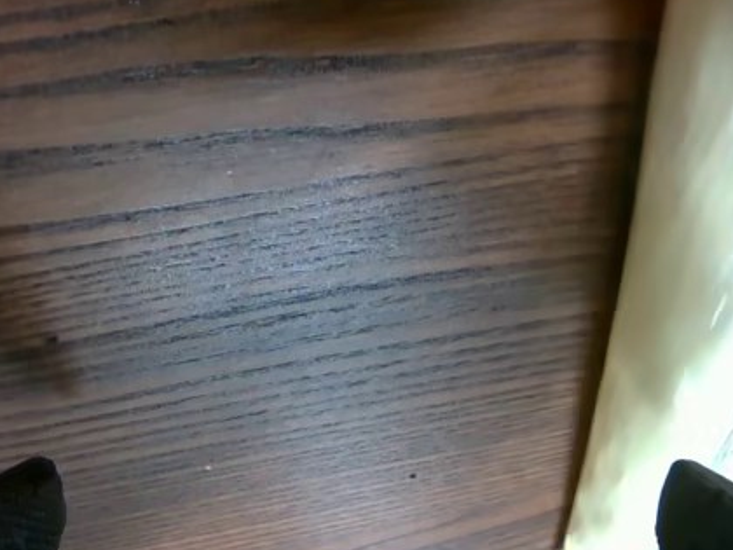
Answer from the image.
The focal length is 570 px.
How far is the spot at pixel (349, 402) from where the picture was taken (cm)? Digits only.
11.6
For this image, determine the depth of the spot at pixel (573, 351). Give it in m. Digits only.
0.119
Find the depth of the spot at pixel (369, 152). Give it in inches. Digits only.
3.2
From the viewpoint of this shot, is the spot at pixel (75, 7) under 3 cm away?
No.
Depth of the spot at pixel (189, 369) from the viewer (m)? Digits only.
0.102
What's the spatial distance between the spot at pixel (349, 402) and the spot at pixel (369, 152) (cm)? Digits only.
5.6
